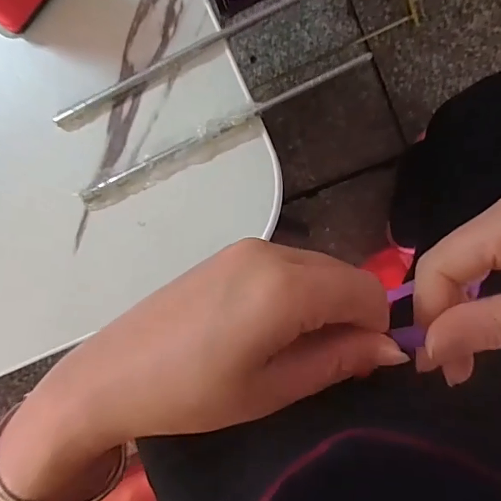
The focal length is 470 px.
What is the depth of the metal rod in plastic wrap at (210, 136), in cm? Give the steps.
Edges: (80, 198), (370, 59)
Actual size: about 18.3 cm
Size in the image = sqrt((370 - 80)^2 + (198 - 59)^2) = 322 px
Depth = focal length * actual size / size in the image = 470 * 18.3 / 322 = 26.7 cm
